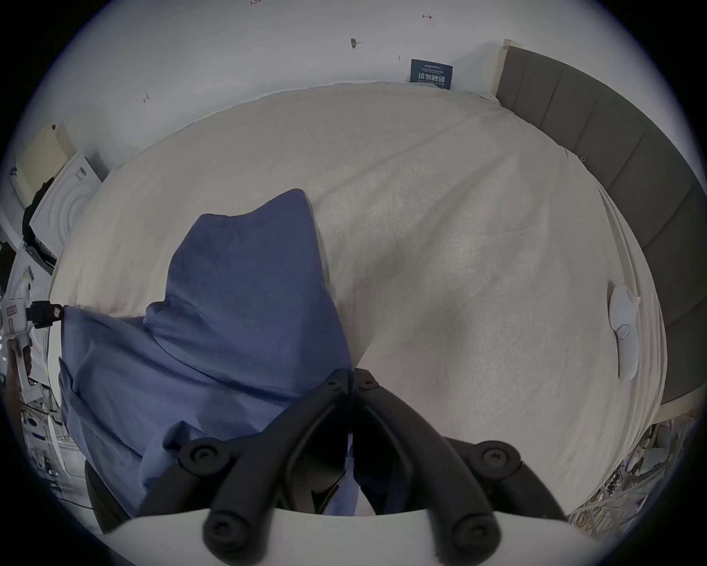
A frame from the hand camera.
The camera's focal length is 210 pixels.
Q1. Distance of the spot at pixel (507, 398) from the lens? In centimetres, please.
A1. 11.7

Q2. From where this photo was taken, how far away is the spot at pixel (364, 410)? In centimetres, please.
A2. 7.5

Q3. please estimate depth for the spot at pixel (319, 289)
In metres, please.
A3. 0.159

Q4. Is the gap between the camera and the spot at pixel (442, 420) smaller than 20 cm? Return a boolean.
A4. true

